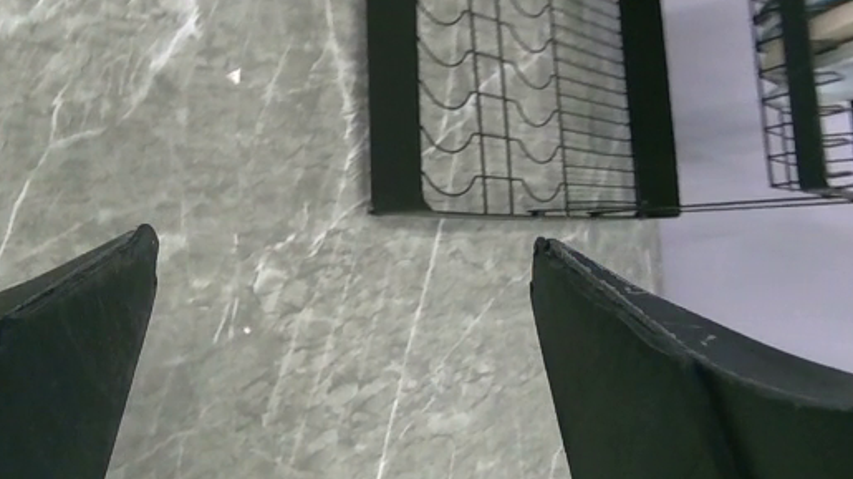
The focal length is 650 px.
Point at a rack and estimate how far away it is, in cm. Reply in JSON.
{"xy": [520, 75], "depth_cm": 60.1}
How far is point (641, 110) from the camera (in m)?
0.72
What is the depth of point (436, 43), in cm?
52.6
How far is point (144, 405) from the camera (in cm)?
35.1
